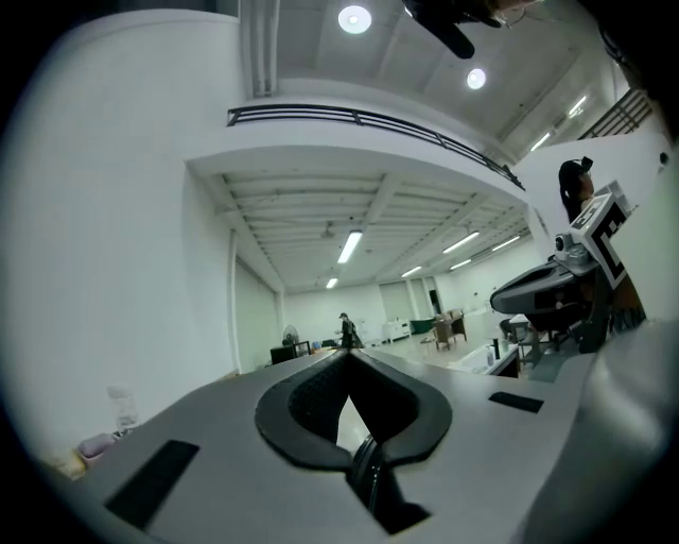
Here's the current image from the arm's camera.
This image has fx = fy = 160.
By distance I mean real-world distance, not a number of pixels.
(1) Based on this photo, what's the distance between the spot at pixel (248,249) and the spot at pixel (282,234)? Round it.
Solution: I get 65 centimeters.
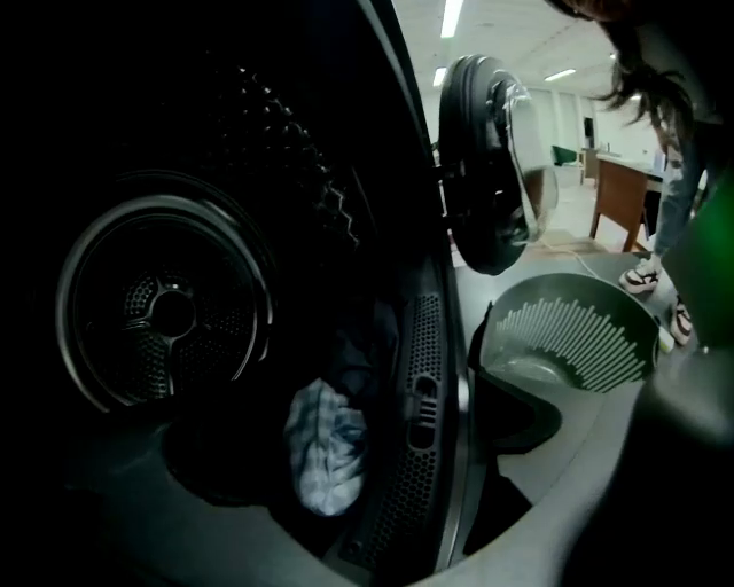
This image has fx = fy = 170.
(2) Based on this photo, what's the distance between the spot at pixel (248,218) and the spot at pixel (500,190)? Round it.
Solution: I get 52 centimeters.
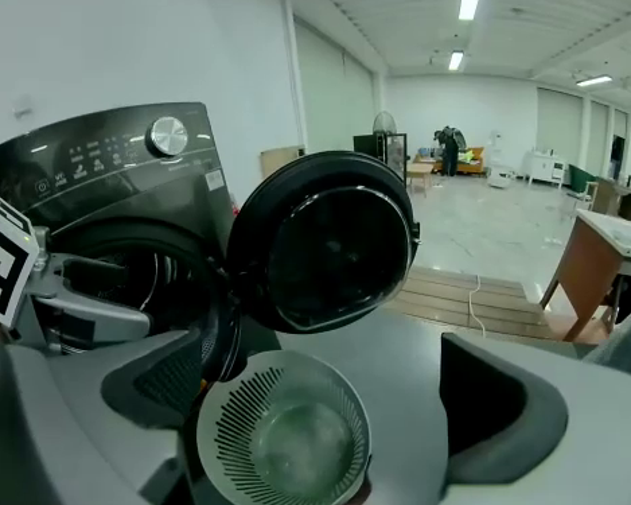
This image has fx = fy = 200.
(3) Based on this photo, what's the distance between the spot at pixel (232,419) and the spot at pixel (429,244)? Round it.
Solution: I get 202 centimeters.
